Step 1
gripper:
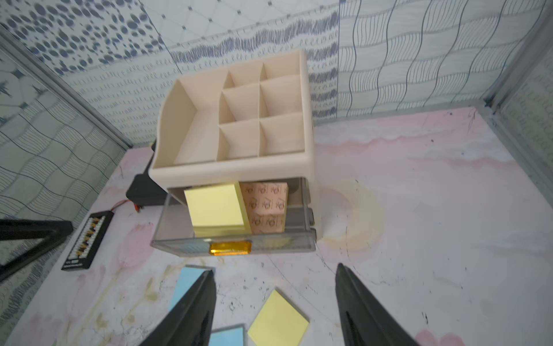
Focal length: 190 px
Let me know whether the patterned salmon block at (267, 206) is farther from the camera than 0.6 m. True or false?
false
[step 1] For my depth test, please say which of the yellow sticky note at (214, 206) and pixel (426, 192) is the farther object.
pixel (426, 192)
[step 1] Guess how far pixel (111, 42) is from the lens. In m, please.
0.483 m
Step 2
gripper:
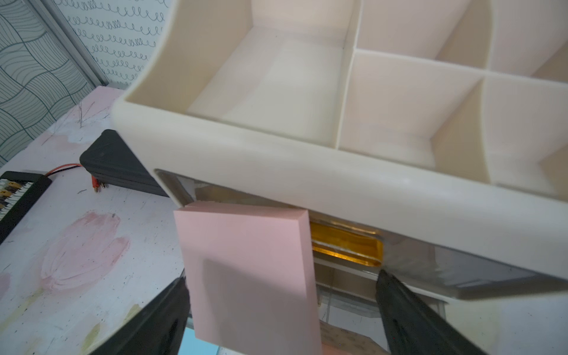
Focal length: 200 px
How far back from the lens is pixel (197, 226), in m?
0.104 m
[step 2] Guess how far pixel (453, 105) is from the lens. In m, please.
0.087 m
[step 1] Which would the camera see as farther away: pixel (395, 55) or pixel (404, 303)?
pixel (395, 55)
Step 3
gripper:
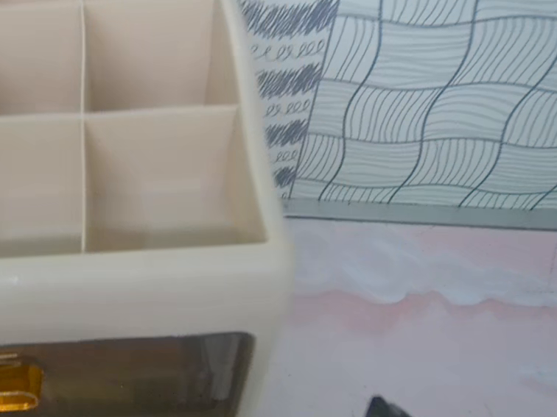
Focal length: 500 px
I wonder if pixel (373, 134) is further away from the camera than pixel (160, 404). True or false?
true
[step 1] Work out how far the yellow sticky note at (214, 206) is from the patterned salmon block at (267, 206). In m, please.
0.071 m
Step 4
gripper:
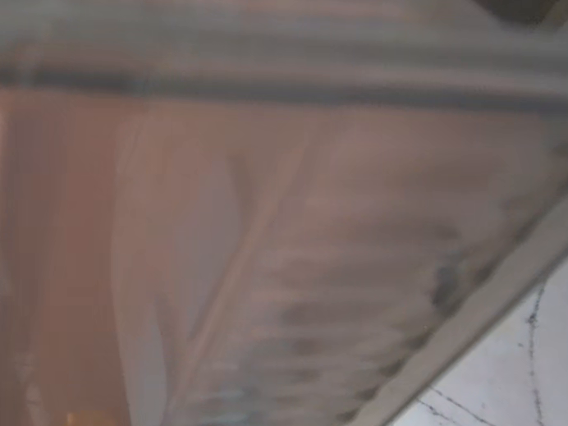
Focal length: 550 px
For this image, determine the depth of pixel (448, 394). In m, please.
0.202 m
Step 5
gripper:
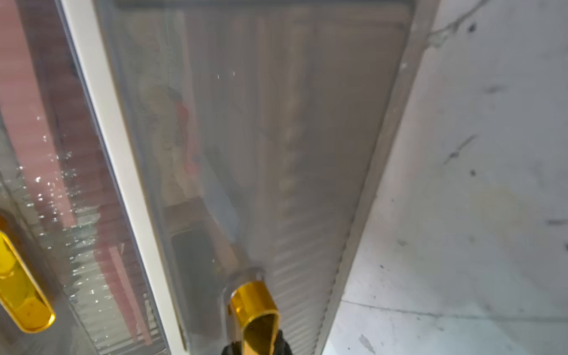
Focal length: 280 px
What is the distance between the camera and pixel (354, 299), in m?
0.137 m
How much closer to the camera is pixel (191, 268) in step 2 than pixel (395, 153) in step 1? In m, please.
0.357 m
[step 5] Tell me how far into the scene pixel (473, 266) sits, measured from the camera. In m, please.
0.084 m
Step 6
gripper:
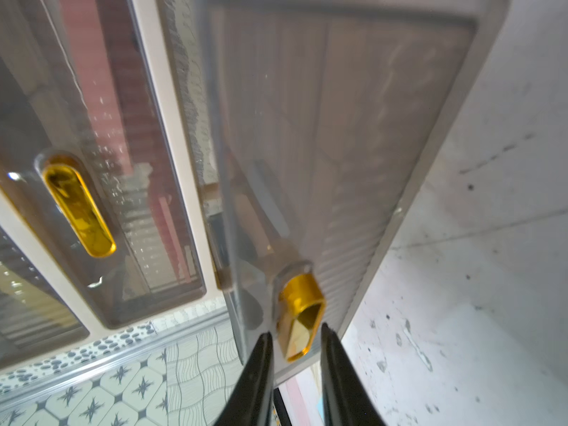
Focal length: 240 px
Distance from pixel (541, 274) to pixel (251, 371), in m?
0.089 m
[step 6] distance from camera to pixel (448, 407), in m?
0.105 m
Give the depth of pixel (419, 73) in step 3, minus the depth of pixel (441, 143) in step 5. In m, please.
0.375 m
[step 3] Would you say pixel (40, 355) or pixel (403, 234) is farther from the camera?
pixel (403, 234)
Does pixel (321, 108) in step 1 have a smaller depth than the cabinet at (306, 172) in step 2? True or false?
false
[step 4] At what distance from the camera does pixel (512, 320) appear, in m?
0.188 m
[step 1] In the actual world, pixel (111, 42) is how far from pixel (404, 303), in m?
0.810 m
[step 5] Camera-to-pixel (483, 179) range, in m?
0.078 m
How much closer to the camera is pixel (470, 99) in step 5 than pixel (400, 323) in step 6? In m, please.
0.044 m
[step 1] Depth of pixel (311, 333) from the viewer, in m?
0.319 m
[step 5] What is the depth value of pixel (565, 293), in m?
0.068 m
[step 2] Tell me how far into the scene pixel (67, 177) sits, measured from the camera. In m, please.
0.356 m
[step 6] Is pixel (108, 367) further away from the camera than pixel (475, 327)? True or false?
true
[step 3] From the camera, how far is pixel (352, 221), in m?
0.544 m
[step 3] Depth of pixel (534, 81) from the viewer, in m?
0.485 m
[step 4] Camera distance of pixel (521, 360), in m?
0.185 m
